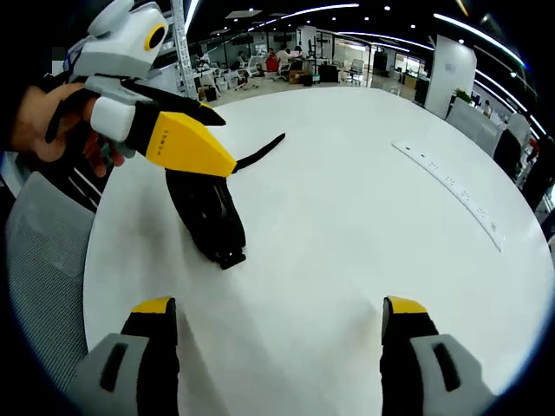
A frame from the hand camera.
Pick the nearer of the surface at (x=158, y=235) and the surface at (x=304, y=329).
The surface at (x=304, y=329).
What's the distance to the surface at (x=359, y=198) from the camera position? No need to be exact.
200 millimeters.
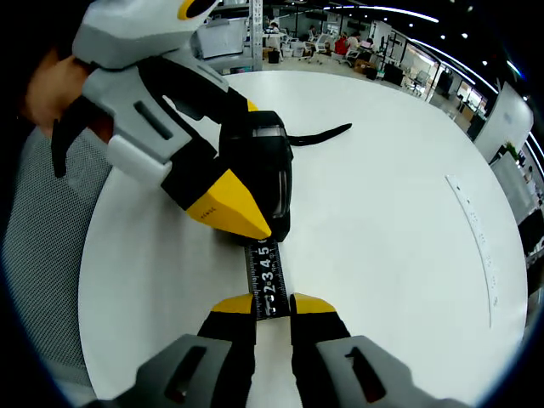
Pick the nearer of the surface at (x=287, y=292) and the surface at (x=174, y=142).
The surface at (x=174, y=142).
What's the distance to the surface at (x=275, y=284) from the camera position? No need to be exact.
111 millimeters.
